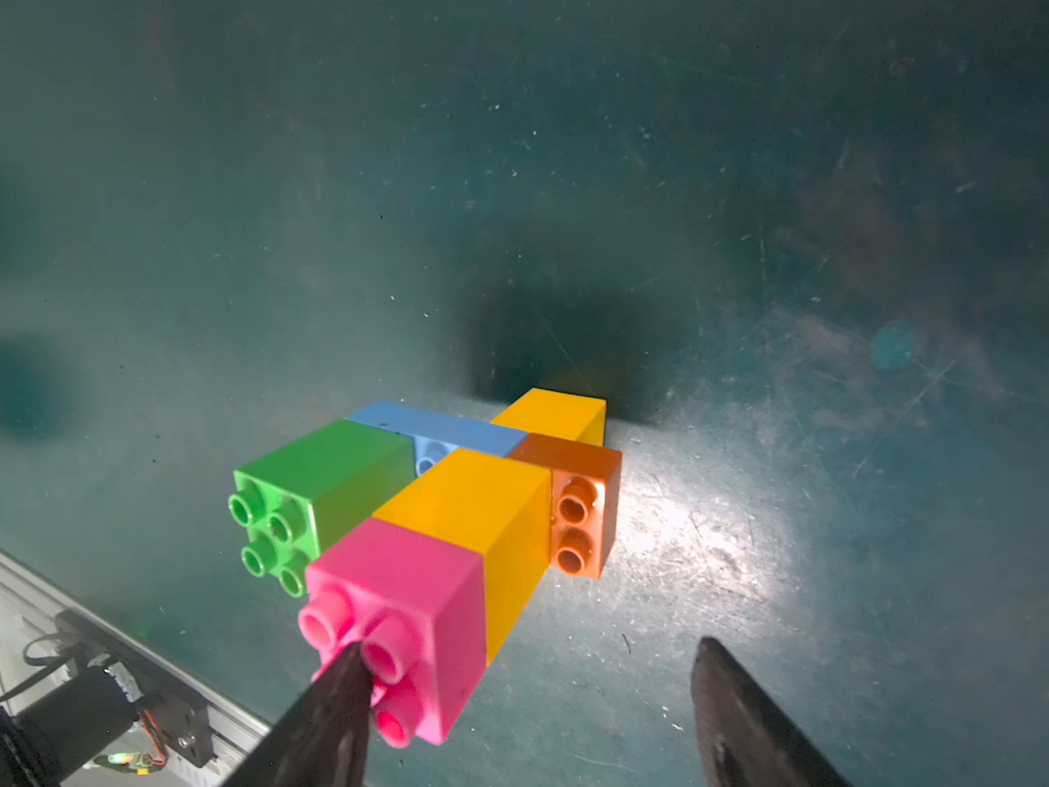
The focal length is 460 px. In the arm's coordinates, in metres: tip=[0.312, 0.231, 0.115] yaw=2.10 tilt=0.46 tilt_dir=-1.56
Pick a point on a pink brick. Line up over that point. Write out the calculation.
Pink brick: pixel (415, 594)
Going straight down, the gripper lands at: (572, 573)
Offset right in the image: about -0.015 m
Offset up in the image: about 0.022 m, ignoring height (the point only appears below the landing spot because of the viewpoint)
Image right, in the arm's axes = (cos(yaw), sin(yaw)) = (cos(2.10), sin(2.10)) = (-0.505, 0.863)
Image up, in the arm's axes = (-sin(yaw), cos(yaw)) = (-0.863, -0.505)
Move = offset right * image right + offset up * image up = -0.015 * (-0.505, 0.863) + 0.022 * (-0.863, -0.505) = (-0.011, -0.024) m
New position = tip + move = (0.312, 0.231) + (-0.011, -0.024) = (0.301, 0.207) m
Length of the move = sqrt((-0.011)^2 + (-0.024)^2) = 0.026 m
Lined up before moving (within 0.02 m)? 0.026 >= 0.02, so no
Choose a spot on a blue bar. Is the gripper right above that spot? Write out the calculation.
Blue bar: pixel (436, 422)
Going straight down, the gripper lands at: (572, 573)
Offset right in the image: about -0.051 m
Offset up in the image: about 0.032 m
Image right, in the arm's axes = (cos(yaw), sin(yaw)) = (cos(2.10), sin(2.10)) = (-0.505, 0.863)
Image up, in the arm's axes = (-sin(yaw), cos(yaw)) = (-0.863, -0.505)
Move = offset right * image right + offset up * image up = -0.051 * (-0.505, 0.863) + 0.032 * (-0.863, -0.505) = (-0.002, -0.060) m
New position = tip + move = (0.312, 0.231) + (-0.002, -0.060) = (0.310, 0.171) m
Length of the move = sqrt((-0.002)^2 + (-0.060)^2) = 0.060 m
Lined up (within 0.02 m)? 0.060 >= 0.02, so no
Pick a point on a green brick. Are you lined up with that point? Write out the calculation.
Green brick: pixel (336, 466)
Going straight down, the gripper lands at: (572, 573)
Offset right in the image: about -0.063 m
Offset up in the image: about 0.027 m
Image right, in the arm's axes = (cos(yaw), sin(yaw)) = (cos(2.10), sin(2.10)) = (-0.505, 0.863)
Image up, in the arm's axes = (-sin(yaw), cos(yaw)) = (-0.863, -0.505)
Move = offset right * image right + offset up * image up = -0.063 * (-0.505, 0.863) + 0.027 * (-0.863, -0.505) = (0.009, -0.068) m
New position = tip + move = (0.312, 0.231) + (0.009, -0.068) = (0.321, 0.163) m
Length of the move = sqrt(0.009^2 + (-0.068)^2) = 0.069 m
Lined up (within 0.02 m)? 0.069 >= 0.02, so no
